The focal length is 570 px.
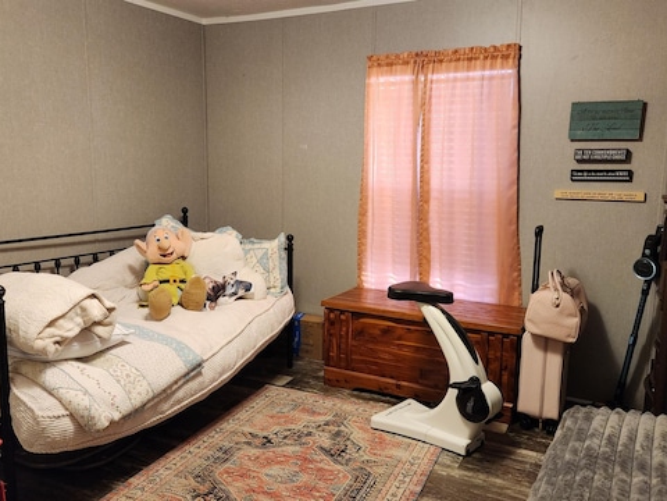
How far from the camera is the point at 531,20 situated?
3299 mm

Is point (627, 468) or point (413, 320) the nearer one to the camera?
point (627, 468)

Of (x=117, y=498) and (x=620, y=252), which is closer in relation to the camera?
(x=117, y=498)

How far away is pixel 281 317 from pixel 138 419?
4.36 ft

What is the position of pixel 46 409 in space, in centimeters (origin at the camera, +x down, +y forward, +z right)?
(58, 207, -104)

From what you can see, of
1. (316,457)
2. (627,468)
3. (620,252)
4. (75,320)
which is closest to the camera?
(627,468)

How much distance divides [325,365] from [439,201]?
4.15 ft

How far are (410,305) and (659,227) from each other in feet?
4.58

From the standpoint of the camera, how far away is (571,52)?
323 centimetres

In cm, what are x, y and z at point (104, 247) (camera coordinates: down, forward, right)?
(-2, 372, -149)

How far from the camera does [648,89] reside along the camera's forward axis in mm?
3080

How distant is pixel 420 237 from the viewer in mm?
3721

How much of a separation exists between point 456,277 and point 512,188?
2.14 feet

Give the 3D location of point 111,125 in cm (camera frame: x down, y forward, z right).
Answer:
(-80, 367, -142)

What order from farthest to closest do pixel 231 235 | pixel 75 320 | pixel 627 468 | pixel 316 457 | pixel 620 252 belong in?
pixel 231 235, pixel 620 252, pixel 316 457, pixel 75 320, pixel 627 468

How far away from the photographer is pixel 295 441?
285cm

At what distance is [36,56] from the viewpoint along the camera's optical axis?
319 cm

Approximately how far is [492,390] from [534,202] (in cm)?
122

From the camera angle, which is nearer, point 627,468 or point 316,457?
point 627,468

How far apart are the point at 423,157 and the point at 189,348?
1.89m

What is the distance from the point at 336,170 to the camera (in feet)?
13.1

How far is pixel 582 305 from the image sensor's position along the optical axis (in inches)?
119

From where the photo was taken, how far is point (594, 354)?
334cm
